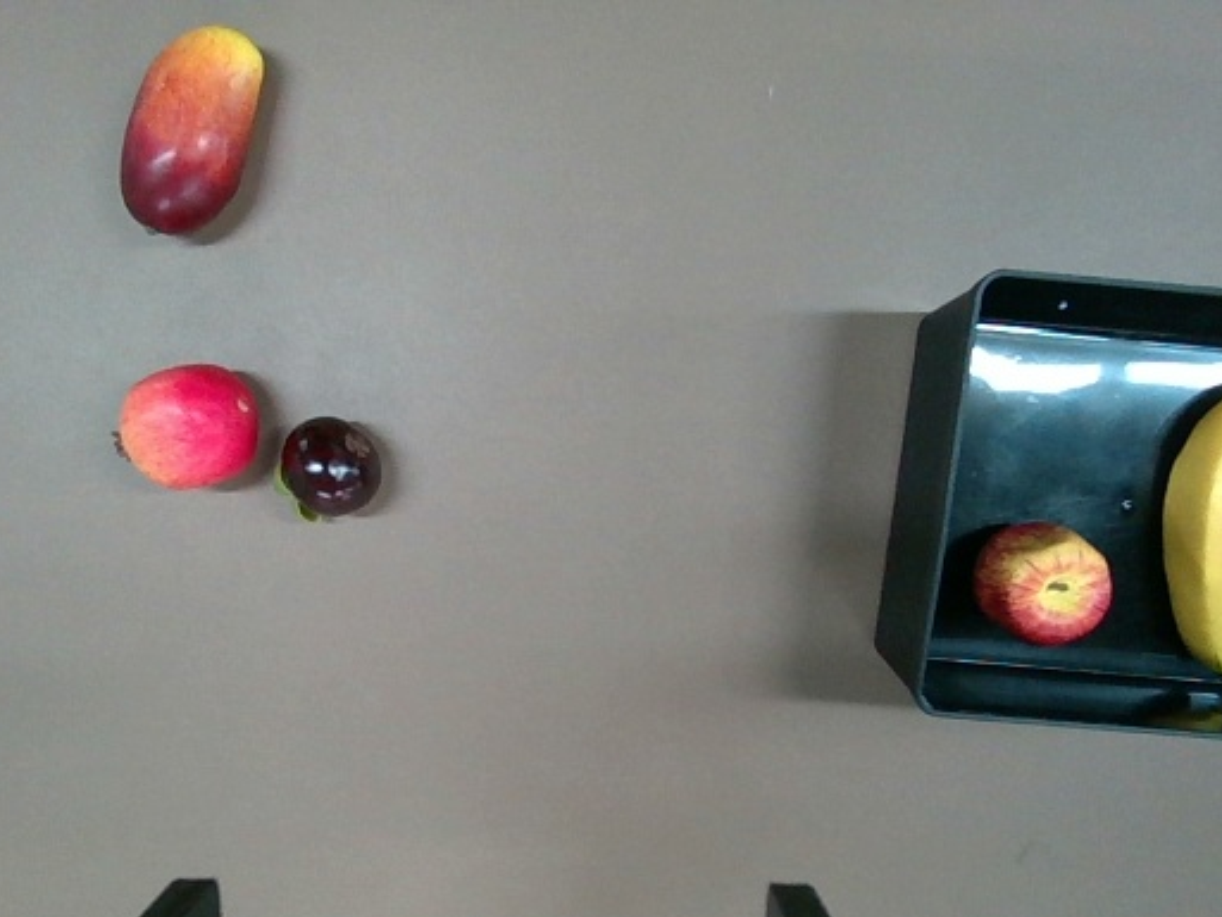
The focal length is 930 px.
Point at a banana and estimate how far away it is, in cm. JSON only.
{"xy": [1206, 506], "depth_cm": 55.2}
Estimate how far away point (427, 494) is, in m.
0.599
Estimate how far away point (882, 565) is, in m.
0.603
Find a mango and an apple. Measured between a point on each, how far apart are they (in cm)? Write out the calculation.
Mango: at (186, 148), depth ≈ 51.7 cm
Apple: at (1044, 584), depth ≈ 53.6 cm
Offset in the image plane ≈ 55.2 cm
Depth offset = 53.6 − 51.7 = 1.9 cm
Distance = √(offset in the image plane² + depth offset²) = √(55.2² + 1.9²) = 55.2 cm
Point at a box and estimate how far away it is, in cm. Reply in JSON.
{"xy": [1058, 391], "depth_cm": 58.1}
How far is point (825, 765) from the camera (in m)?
0.626
